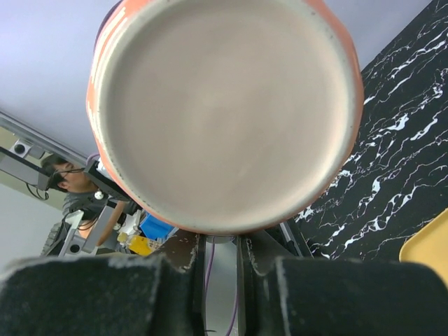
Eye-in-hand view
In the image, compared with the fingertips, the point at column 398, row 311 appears lower.
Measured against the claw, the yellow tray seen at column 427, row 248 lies right.
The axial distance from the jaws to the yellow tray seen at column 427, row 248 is 8.1 centimetres.
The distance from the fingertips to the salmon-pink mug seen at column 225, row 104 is 7.5 centimetres.
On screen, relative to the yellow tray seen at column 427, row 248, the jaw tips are higher.
